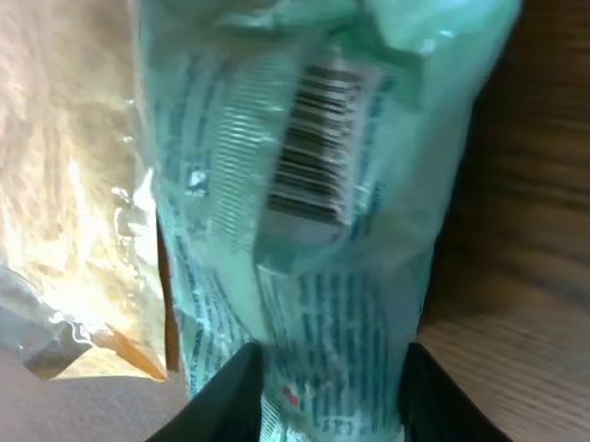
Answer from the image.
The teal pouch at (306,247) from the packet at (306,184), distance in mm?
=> 11 mm.
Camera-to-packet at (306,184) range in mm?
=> 69 mm.
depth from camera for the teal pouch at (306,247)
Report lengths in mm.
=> 72 mm.
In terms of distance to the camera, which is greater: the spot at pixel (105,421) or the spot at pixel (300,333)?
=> The spot at pixel (105,421).
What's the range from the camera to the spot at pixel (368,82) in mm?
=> 62 mm.
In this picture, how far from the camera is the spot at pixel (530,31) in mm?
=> 70 mm.
